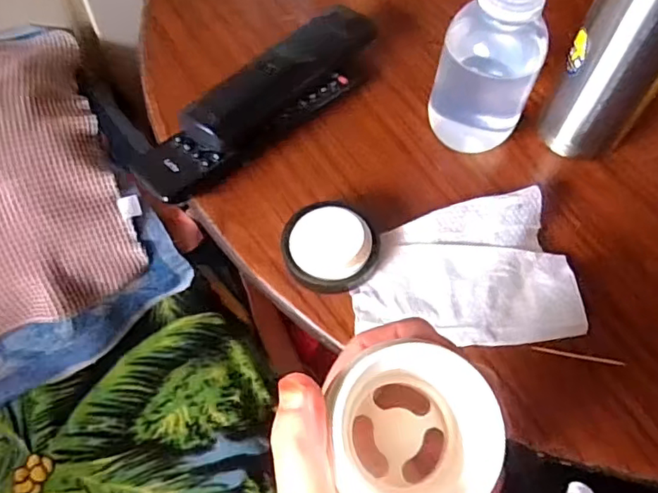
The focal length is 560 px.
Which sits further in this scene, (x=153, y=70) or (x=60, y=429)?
(x=60, y=429)

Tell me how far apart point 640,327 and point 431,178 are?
0.574 feet

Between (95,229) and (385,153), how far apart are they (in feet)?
1.05

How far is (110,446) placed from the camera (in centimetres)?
58.0

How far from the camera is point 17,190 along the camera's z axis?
55.5 cm

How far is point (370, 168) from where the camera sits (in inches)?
16.78

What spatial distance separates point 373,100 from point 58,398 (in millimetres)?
455

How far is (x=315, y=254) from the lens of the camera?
365 millimetres

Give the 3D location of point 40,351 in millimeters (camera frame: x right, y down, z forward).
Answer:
(-299, 108, 578)

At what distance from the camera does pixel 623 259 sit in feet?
1.29

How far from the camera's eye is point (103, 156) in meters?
0.58

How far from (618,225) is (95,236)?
18.94 inches

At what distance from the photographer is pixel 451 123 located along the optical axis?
0.43m

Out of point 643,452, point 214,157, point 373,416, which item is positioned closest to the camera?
point 373,416

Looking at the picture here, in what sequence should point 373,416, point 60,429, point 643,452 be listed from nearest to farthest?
point 373,416
point 643,452
point 60,429

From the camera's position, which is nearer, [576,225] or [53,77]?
[576,225]

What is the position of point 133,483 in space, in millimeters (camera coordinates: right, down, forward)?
(-199, 242, 568)

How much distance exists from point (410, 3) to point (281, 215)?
27.6 cm

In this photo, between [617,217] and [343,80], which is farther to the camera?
[343,80]

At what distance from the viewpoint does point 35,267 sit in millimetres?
552

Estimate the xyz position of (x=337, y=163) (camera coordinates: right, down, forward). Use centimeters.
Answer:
(0.7, -6.4, 42.8)

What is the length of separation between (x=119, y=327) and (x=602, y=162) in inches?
20.23

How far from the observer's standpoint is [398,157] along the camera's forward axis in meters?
0.43
